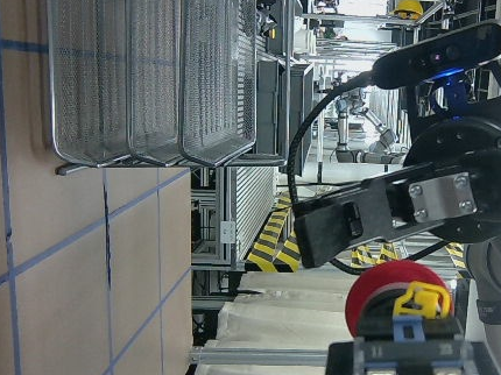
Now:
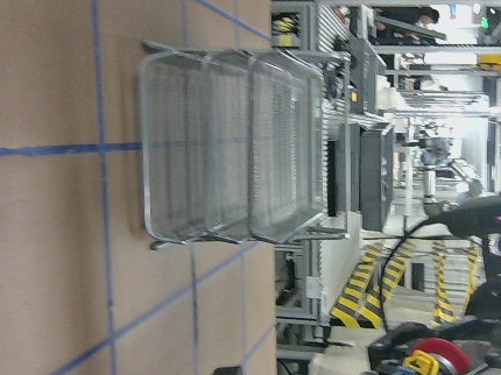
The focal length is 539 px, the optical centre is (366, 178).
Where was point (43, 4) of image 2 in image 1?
out of view
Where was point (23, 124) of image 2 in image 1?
out of view
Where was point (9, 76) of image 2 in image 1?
out of view
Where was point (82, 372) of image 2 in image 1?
out of view
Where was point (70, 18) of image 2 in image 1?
out of view
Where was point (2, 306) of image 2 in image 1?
out of view
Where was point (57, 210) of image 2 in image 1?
out of view
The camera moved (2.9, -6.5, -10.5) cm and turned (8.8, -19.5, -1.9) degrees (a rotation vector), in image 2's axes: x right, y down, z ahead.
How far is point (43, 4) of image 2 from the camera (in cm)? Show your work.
Match in image 1: out of view, so can't triangulate
Depth ≈ 44.9 cm
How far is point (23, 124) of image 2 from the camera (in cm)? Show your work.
Match in image 1: out of view, so can't triangulate
Depth ≈ 43.9 cm
